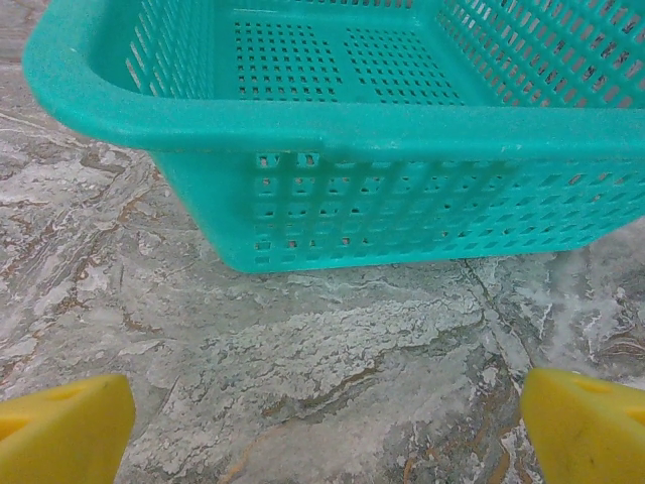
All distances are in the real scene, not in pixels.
The Euclidean distance from pixel [337, 426] to pixel [253, 333] measures 4.9 cm.
Between pixel [154, 257] and pixel [339, 187], the distance is 10.4 cm.
The range from the camera to pixel [339, 187] is 11.9 cm.
Pixel [581, 40] and pixel [409, 357] sit about 19.9 cm from each other.
From the lens, pixel [154, 257] is about 17.9 cm away.
